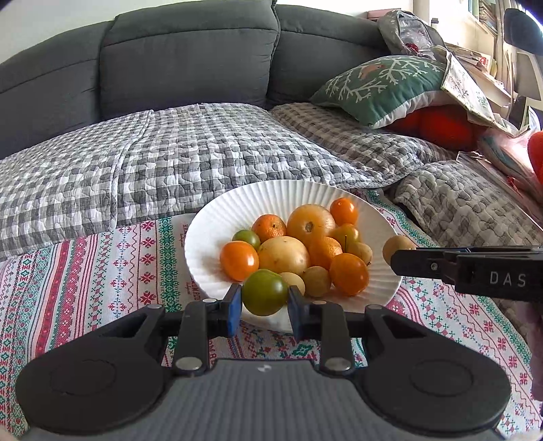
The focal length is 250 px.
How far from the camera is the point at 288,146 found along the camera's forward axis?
383 millimetres

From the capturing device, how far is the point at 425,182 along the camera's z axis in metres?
0.325

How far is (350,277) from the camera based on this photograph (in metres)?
0.189

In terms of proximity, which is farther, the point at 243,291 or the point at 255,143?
the point at 255,143

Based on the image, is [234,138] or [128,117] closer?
[234,138]

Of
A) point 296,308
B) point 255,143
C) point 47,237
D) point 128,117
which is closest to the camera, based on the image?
point 296,308

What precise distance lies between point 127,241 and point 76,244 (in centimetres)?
8.2

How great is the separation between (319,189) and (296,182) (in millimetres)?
31

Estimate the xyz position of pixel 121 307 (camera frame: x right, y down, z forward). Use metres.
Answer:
(-0.135, 0.071, 0.204)

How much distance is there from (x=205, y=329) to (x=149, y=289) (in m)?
0.172

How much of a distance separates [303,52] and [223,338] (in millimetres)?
873

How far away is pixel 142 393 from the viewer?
0.045 metres

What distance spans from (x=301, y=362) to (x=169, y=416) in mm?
37

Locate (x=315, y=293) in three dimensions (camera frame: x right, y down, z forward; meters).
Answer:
(0.042, 0.050, 0.201)

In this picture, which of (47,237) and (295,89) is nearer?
(47,237)

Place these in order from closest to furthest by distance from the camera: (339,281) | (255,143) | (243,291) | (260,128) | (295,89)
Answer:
1. (243,291)
2. (339,281)
3. (255,143)
4. (260,128)
5. (295,89)

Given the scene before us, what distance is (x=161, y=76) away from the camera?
609 mm

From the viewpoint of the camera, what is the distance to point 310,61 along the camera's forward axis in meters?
0.700

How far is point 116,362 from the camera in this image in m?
0.054

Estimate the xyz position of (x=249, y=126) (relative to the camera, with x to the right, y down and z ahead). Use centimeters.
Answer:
(-3.0, -22.0, 49.6)

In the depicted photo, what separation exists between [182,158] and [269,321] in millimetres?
265

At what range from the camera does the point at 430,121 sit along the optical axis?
44.0cm

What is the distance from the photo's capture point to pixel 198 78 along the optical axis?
638 millimetres
